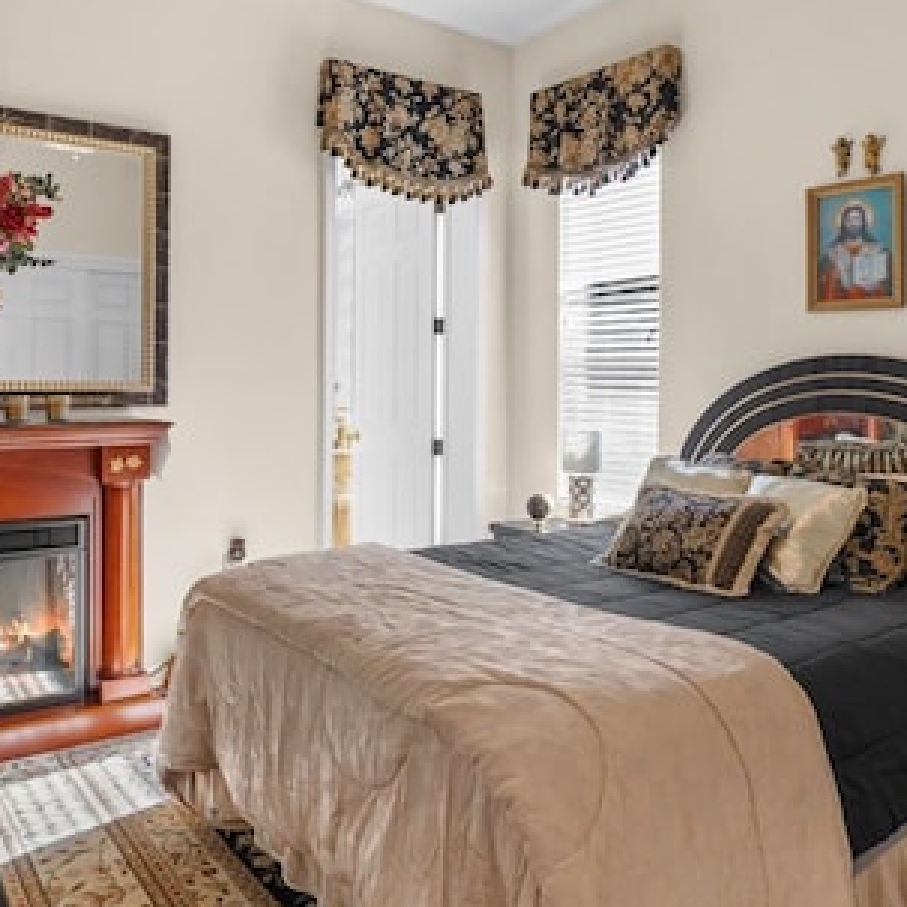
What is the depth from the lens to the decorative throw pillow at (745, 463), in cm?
307.6
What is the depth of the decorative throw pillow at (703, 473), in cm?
293.2
